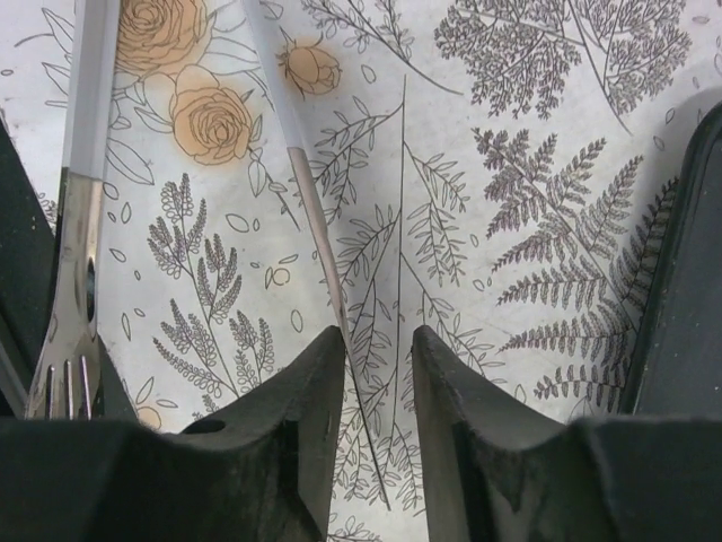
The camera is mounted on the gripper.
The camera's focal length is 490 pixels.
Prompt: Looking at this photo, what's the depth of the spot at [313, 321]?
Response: 0.174 m

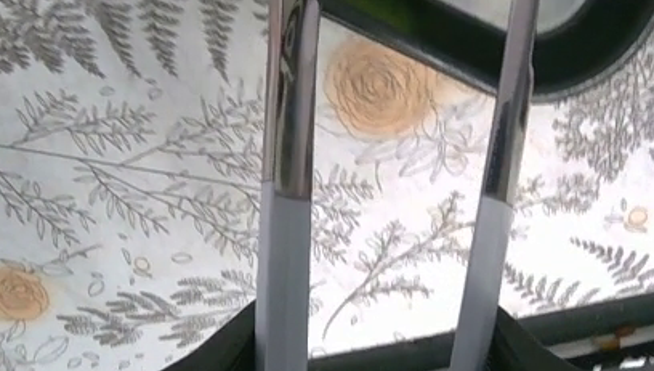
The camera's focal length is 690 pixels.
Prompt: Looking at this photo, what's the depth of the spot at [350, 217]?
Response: 0.272 m

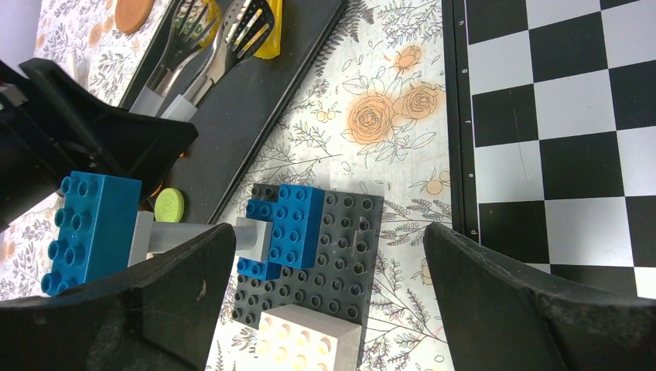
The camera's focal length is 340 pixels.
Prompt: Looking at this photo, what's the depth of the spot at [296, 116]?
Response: 0.311 m

